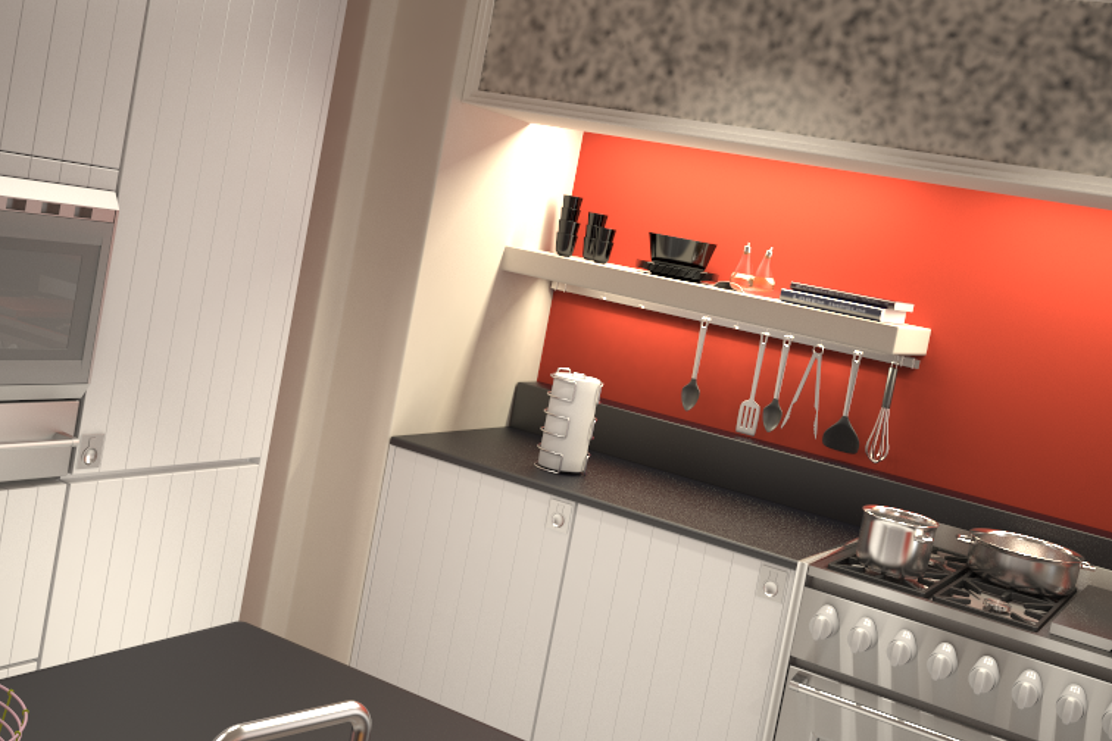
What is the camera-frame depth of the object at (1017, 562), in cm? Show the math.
Opposite edges: (957, 541), (1088, 580)
True size parallel to the image plane: about 38.0 cm
Size in pixels = sqrt((1088 - 957)^2 + (580 - 541)^2) = 137 px
Focal length: about 1300 px
Depth = focal length * true size / size in pixels = 1300 * 38.0 / 137 = 360.6 cm
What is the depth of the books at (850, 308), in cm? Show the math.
Opposite edges: (780, 298), (906, 314)
True size parallel to the image plane: about 39.1 cm
Size in pixels = sqrt((906 - 780)^2 + (314 - 298)^2) = 127 px
Depth = focal length * true size / size in pixels = 1300 * 39.1 / 127 = 400.2 cm
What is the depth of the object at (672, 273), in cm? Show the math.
Opposite edges: (639, 267), (716, 278)
True size parallel to the image plane: about 25.6 cm
Size in pixels = sqrt((716 - 639)^2 + (278 - 267)^2) = 78 px
Depth = focal length * true size / size in pixels = 1300 * 25.6 / 78 = 426.7 cm
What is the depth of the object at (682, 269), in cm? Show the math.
Opposite edges: (636, 265), (717, 276)
True size parallel to the image plane: about 27.1 cm
Size in pixels = sqrt((717 - 636)^2 + (276 - 265)^2) = 82 px
Depth = focal length * true size / size in pixels = 1300 * 27.1 / 82 = 429.6 cm
